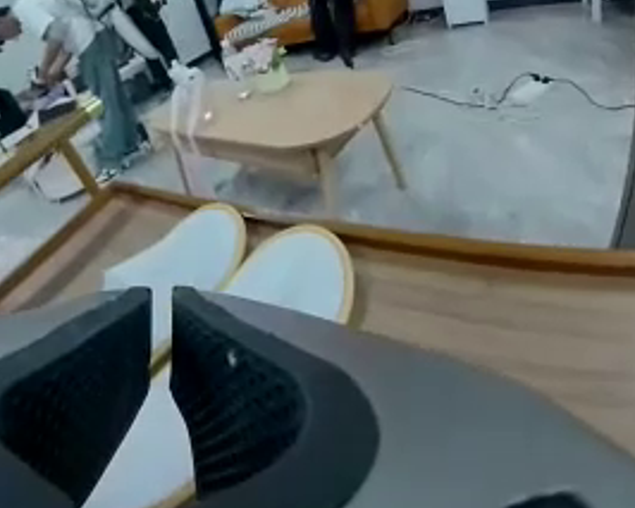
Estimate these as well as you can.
> How far is the point at (461, 234) from me, looking through this camera (centimeters)?
122 cm
> How far is the point at (373, 141) from me, looking through this camera (centimeters)?
169 cm
> How far is the point at (108, 141) from me, looking through this camera (centimeters)?
194 cm
> How far is the point at (380, 325) from me, looking through this camera (centimeters)?
28 cm
> How far is the point at (115, 151) from me, looking through this camera (centimeters)?
199 cm
> How far is the point at (218, 277) from me, looking through this camera (centimeters)?
33 cm
> If you stretched a string from the point at (373, 141) straight to the point at (108, 141), how long would it be (centimeters)?
158 cm
